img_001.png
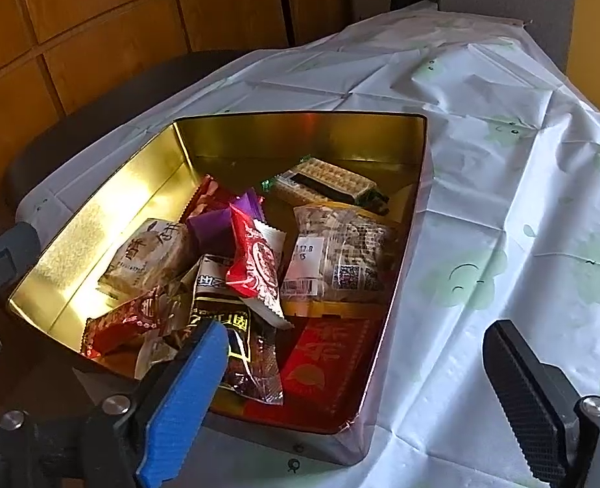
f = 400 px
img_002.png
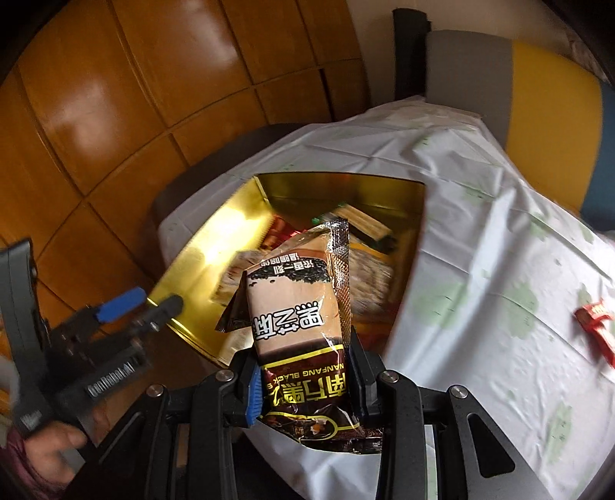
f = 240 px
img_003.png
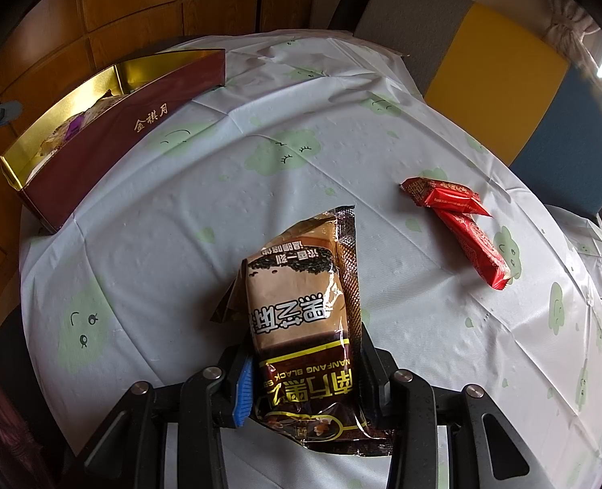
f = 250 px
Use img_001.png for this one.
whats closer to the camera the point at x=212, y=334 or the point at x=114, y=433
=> the point at x=114, y=433
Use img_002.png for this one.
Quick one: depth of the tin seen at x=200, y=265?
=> 321 mm
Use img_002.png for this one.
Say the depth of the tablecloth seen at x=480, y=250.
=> 222 mm
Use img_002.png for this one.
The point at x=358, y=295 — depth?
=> 189 mm
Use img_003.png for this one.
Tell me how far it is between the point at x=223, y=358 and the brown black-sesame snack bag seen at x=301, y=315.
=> 35 mm
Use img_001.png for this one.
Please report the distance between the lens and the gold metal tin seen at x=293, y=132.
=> 379 mm
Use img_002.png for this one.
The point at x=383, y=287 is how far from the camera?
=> 187 mm
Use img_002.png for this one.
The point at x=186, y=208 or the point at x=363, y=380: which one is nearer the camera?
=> the point at x=363, y=380
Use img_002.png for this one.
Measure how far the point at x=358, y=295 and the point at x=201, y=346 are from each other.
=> 188 mm
